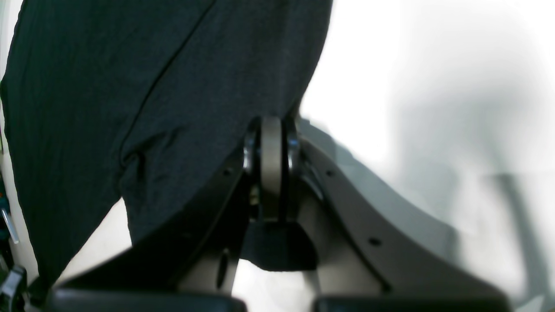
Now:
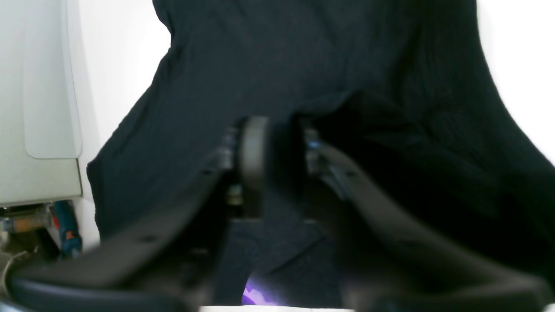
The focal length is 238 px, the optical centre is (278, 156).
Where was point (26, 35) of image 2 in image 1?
out of view
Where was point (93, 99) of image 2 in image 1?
out of view
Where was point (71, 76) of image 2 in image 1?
out of view
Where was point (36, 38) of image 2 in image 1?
out of view
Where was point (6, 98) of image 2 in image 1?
out of view
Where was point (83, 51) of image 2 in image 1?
out of view
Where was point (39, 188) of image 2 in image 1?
out of view
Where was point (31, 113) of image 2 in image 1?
out of view
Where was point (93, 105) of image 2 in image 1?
out of view
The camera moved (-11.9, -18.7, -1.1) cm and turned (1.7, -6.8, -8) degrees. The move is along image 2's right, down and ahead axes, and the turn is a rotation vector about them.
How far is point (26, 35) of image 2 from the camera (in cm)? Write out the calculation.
Match in image 1: out of view, so can't triangulate
Depth ~ 56.8 cm
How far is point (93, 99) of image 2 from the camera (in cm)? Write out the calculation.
Match in image 1: out of view, so can't triangulate
Depth ~ 54.4 cm
